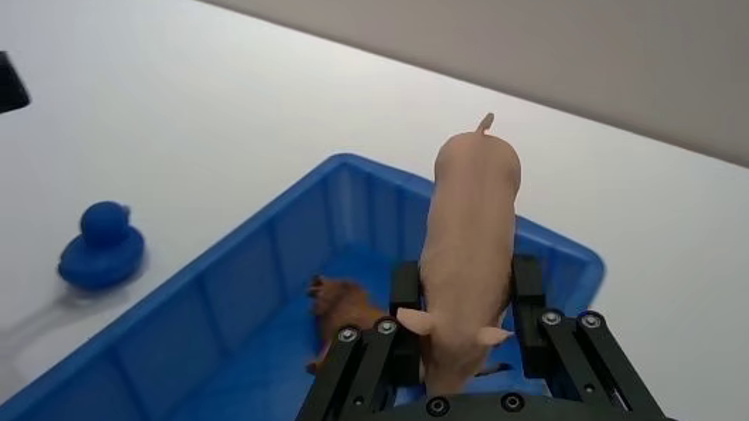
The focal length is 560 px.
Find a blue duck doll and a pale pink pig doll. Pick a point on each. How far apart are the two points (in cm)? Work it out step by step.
Blue duck doll: at (102, 245), depth ≈ 34.2 cm
Pale pink pig doll: at (472, 219), depth ≈ 16.8 cm
Offset in the image plane ≈ 22.5 cm
Depth offset = 34.2 − 16.8 = 17.4 cm
Straight-line distance = √(offset in the image plane² + depth offset²) = √(22.5² + 17.4²) = 28.4 cm
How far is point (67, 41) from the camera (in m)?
0.611
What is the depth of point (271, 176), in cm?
44.9
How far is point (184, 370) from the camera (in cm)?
27.7
